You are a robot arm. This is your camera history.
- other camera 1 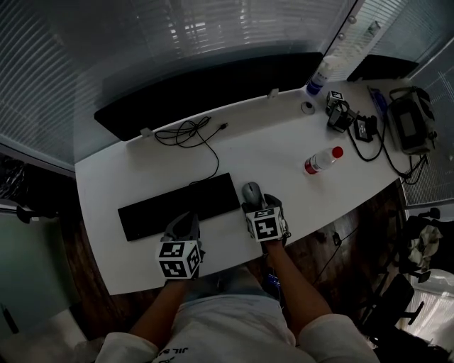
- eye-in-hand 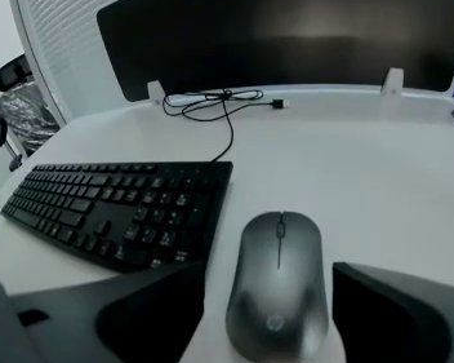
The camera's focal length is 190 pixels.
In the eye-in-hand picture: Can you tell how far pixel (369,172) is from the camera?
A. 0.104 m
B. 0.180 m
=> B.
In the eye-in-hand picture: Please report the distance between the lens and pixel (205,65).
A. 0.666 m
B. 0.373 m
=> B.
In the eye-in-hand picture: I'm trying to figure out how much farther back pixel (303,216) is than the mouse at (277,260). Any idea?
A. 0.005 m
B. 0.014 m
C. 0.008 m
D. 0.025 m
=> D.
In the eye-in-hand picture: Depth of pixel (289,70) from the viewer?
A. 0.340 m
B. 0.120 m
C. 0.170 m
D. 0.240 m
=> A.
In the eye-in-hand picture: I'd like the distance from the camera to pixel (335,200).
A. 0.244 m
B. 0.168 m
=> B.
